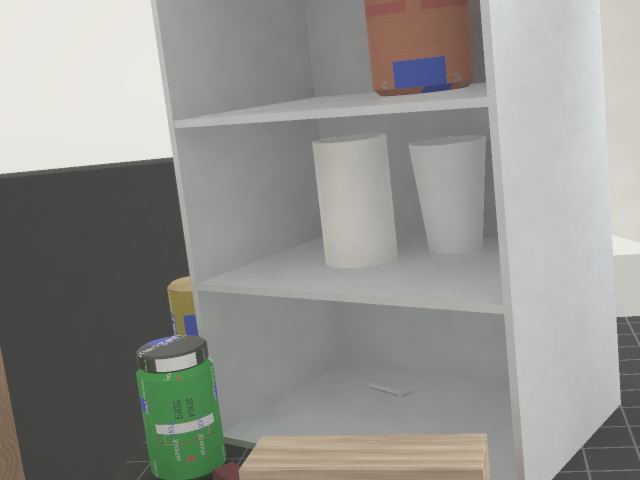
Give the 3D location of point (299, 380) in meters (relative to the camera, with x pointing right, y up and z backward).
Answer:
(-0.021, -0.146, -0.954)

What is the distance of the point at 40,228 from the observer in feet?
8.50

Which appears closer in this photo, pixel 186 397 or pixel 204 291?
pixel 186 397

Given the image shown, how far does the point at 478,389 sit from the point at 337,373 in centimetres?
16.4

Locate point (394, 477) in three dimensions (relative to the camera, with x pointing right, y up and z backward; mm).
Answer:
(50, -158, -613)

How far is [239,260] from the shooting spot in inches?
34.41

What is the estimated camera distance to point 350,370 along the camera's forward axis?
3.255ft

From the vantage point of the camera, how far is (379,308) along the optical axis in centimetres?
97.5

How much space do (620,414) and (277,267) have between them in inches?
13.18

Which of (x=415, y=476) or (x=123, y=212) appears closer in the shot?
(x=415, y=476)

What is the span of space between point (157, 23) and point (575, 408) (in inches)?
18.69

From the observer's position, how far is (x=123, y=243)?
8.386 feet

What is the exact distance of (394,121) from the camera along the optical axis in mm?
914

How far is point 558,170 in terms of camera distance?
70.8cm

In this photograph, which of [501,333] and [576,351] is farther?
[501,333]

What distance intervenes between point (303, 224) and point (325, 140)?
0.13m

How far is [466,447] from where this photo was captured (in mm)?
632
